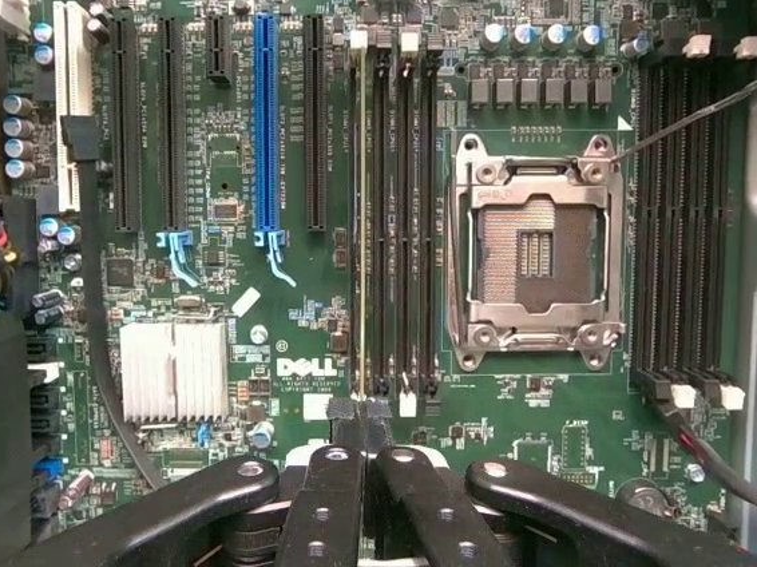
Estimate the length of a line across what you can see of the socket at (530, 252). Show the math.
True size ≈ 7.7 cm
Opposite edges: (448, 252), (621, 252)
Size in the image = 621 - 448 = 173 px
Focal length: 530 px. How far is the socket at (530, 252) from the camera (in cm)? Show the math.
Distance from the camera = focal length * true size / size in the image = 530 * 7.7 / 173 = 23.6 cm
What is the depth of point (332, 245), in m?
0.23
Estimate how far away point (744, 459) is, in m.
0.23
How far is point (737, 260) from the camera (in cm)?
23.2
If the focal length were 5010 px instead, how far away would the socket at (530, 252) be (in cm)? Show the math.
Distance from the camera = focal length * true size / size in the image = 5010 * 7.7 / 173 = 223.0 cm
